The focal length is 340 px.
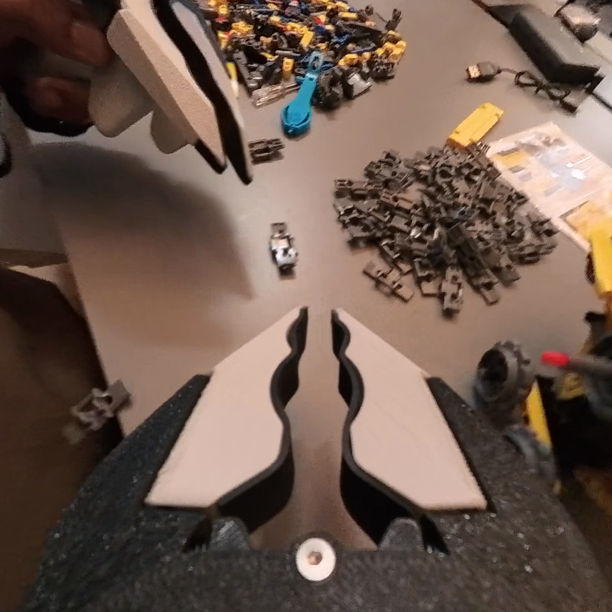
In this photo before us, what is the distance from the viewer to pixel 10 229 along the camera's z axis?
31.28 inches

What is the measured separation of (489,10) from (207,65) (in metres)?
0.542

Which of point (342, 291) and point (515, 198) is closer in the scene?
point (342, 291)

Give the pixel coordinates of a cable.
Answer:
(531, 80)

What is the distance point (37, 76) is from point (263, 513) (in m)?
0.260

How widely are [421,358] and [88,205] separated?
0.241 meters

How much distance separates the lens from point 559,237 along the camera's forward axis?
0.284 meters

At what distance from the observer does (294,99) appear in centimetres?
32.2

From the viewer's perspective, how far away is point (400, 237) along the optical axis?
0.797ft

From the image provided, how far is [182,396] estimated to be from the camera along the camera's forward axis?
88 millimetres

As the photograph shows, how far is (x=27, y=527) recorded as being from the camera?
0.147 m

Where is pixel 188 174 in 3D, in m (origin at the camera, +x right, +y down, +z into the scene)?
(-0.086, -0.095, 0.269)

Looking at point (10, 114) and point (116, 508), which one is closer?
point (116, 508)

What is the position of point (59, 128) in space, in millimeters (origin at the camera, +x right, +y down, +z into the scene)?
(-161, -114, 248)

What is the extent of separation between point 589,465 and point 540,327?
9.7cm

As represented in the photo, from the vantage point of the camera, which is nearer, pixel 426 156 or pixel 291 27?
pixel 426 156

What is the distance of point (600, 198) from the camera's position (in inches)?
12.55

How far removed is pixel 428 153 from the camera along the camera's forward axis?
1.039ft

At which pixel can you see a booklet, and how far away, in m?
(552,176), 0.329 m
